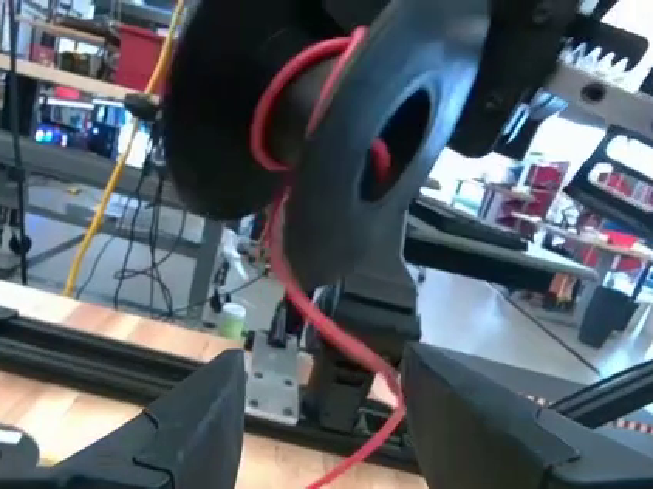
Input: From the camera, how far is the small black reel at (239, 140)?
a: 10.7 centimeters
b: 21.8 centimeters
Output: a
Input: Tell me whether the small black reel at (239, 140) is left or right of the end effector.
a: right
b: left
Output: b
